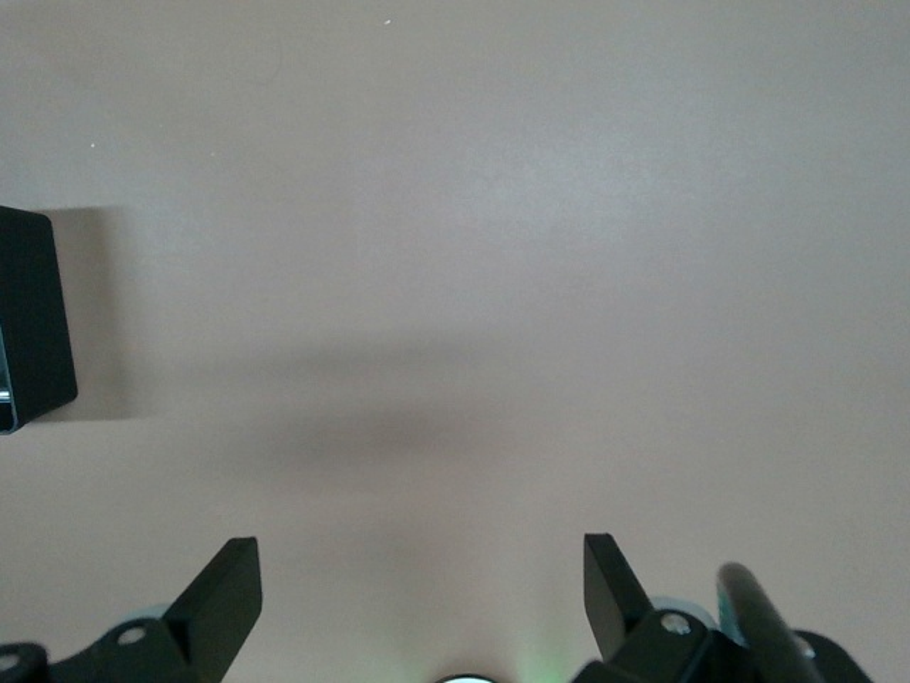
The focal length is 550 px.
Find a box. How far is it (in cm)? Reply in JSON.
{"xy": [27, 319], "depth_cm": 58.4}
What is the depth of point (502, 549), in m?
0.68
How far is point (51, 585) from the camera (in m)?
0.72
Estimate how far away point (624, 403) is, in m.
0.65
